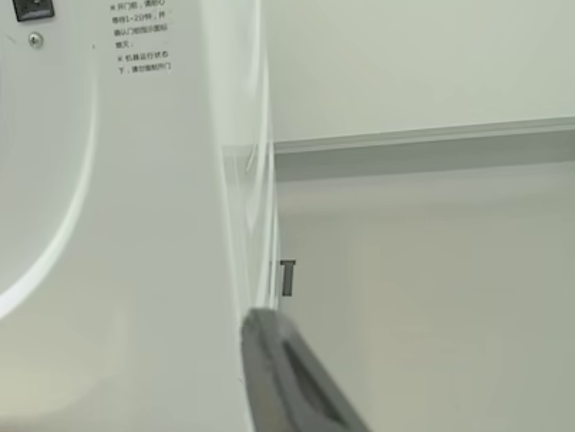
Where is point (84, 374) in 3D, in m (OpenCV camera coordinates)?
(-0.146, 0.116, 0.494)

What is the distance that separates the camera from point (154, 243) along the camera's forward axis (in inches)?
16.98

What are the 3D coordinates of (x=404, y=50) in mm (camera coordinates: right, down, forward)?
(155, -229, 1051)

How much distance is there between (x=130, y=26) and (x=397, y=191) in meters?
0.783

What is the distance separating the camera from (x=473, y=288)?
90.6 centimetres

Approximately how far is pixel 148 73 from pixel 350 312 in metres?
0.551

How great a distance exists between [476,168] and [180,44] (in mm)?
848

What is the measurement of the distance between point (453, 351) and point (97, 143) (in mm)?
538

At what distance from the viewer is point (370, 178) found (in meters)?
1.149

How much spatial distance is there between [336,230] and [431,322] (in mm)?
225

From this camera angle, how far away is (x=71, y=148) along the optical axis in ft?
1.364

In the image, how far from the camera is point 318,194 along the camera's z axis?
3.680 ft

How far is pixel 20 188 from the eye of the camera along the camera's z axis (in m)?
0.435

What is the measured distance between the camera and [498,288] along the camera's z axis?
0.905 meters

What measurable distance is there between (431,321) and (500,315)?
0.241 ft

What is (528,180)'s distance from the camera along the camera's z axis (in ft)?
3.647

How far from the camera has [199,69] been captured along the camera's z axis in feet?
1.229

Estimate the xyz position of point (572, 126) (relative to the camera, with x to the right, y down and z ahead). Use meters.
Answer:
(0.396, -0.128, 1.138)
